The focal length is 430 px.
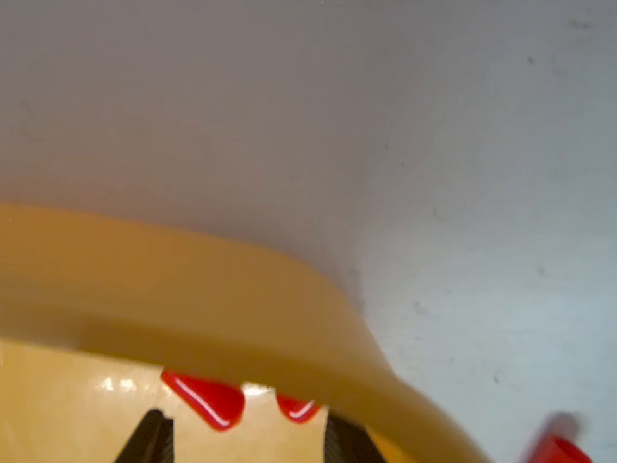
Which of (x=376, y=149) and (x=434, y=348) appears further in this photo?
(x=434, y=348)

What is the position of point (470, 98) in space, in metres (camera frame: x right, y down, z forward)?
(0.039, -0.031, 0.111)

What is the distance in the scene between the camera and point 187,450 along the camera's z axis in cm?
12.8

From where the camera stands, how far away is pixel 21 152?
3.96 inches

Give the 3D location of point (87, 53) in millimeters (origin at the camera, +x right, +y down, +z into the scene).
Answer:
(-55, -41, 95)

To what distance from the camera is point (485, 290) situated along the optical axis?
129 millimetres

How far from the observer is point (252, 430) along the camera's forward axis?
0.425 feet

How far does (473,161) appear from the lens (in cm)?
11.7

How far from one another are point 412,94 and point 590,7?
4.4cm

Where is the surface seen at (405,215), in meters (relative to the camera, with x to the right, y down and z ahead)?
(0.025, -0.005, 0.119)

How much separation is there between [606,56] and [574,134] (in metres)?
0.018

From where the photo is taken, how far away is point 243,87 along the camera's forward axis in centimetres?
10.3

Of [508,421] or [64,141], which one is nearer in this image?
[64,141]

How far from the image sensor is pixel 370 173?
0.114 metres

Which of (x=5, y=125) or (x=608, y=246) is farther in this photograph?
(x=608, y=246)

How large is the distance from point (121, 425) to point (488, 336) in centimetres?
10.7

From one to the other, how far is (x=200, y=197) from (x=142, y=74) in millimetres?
33

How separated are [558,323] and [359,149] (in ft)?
0.242

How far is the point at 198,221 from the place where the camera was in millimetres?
113

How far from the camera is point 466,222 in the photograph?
0.400 feet
